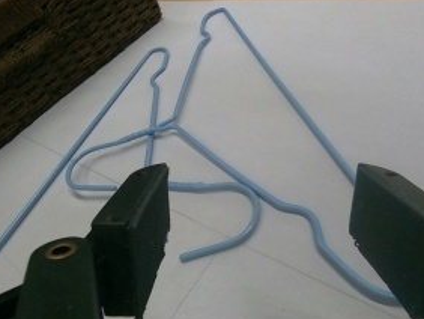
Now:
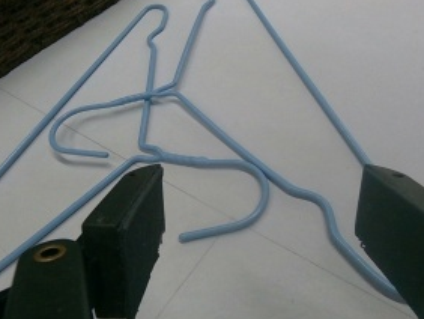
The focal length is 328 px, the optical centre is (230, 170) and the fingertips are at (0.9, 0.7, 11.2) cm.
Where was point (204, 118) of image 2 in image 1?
[201, 146]
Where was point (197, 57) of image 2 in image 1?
[195, 92]
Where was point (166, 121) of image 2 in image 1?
[167, 152]
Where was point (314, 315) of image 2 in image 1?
out of view
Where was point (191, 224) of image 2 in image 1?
[191, 245]
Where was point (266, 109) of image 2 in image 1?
[257, 132]
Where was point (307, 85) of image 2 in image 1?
[294, 106]
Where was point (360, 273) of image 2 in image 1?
[346, 279]
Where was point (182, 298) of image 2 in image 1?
[183, 313]
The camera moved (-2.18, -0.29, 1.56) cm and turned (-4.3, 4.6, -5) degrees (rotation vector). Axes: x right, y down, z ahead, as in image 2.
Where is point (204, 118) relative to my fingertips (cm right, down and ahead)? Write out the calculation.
Same point in image 1: (201, 146)
Lens distortion: small
With the camera's turn undone = (201, 146) rotated by (4.3, -4.6, 5) degrees = (177, 117)
Parallax in x = 177 - 204 = -27 px
Pixels from centre = 177 - 230 = -53 px
Depth = (focal length * move right - pixels from centre * move ahead) / parallax = (328 * (-2.18) - (-53) * 1.56) / (-27) = (-715.04 - (-82.68)) / (-27) = -632.36 / (-27) = 23.4 cm
Right of the camera = (x - centre x) * depth / focal length = (204 - 230) * 23.4 / 328 = -1.9 cm
Down from the camera = (y - centre y) * depth / focal length = (118 - 170) * 23.4 / 328 = -3.7 cm
Offset = (right, down, depth) - fingertips = (-1.9, -3.7, 23.4) - (0.9, 0.7, 11.2) = (-2.8, -4.4, 12.2) cm
Would closing now pinch that exact spot? no
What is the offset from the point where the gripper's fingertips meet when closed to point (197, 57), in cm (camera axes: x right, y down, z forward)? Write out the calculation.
Same point in image 1: (195, 92)
Lens distortion: small
With the camera's turn undone = (195, 92) rotated by (4.3, -4.6, 5) degrees = (175, 60)
Parallax in x = 175 - 197 = -22 px
Pixels from centre = 175 - 230 = -55 px
Depth = (focal length * move right - pixels from centre * move ahead) / parallax = (328 * (-2.18) - (-55) * 1.56) / (-22) = (-715.04 - (-85.8)) / (-22) = -629.24 / (-22) = 28.6 cm
Right of the camera = (x - centre x) * depth / focal length = (197 - 230) * 28.6 / 328 = -2.9 cm
Down from the camera = (y - centre y) * depth / focal length = (57 - 170) * 28.6 / 328 = -9.9 cm
Offset = (right, down, depth) - fingertips = (-2.9, -9.9, 28.6) - (0.9, 0.7, 11.2) = (-3.8, -10.6, 17.4) cm
Would closing now pinch that exact spot? no
